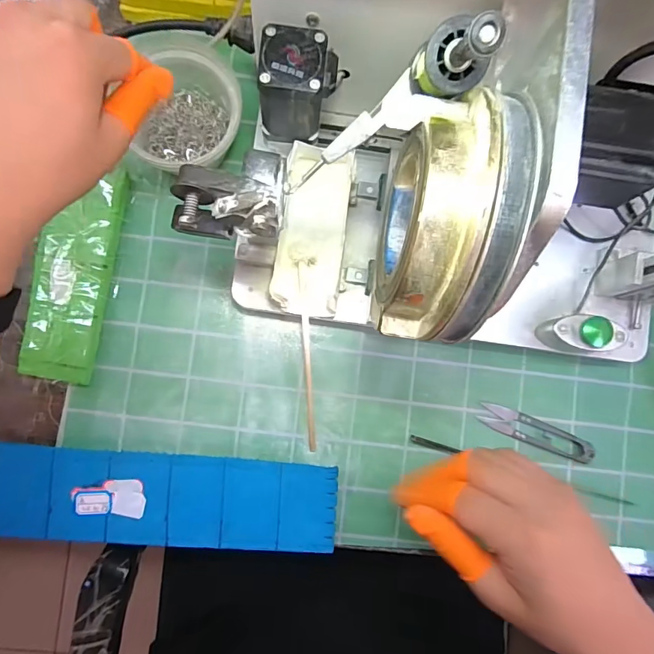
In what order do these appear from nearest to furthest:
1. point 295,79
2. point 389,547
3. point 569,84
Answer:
point 569,84 < point 295,79 < point 389,547

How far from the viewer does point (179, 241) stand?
0.359m

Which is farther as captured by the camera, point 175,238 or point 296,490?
point 175,238

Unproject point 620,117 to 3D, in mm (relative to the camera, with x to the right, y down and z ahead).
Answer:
(173, -123, 268)

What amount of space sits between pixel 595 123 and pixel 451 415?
0.225 m

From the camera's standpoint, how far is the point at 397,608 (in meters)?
0.343

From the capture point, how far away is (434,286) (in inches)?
7.70

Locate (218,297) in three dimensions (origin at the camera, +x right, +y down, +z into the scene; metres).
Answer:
(-0.093, -0.024, 0.357)

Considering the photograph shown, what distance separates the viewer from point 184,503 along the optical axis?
30.9cm

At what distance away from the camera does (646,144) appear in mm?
267

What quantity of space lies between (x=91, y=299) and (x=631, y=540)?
1.624ft

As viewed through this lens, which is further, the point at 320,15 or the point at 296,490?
the point at 296,490

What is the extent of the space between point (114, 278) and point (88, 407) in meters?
0.108

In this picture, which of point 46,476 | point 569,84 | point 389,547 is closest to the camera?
point 569,84

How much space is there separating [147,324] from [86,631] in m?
0.280

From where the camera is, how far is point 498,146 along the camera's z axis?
170 millimetres

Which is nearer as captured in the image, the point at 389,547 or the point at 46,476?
the point at 46,476

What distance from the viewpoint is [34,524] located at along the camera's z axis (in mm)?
295

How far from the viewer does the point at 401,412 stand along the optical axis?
35.8cm

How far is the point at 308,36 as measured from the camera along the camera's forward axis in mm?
273

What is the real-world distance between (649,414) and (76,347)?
48.7 cm

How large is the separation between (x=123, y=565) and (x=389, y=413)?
27.9 centimetres

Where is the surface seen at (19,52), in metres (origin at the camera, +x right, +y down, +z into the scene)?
(-0.147, -0.130, 0.203)
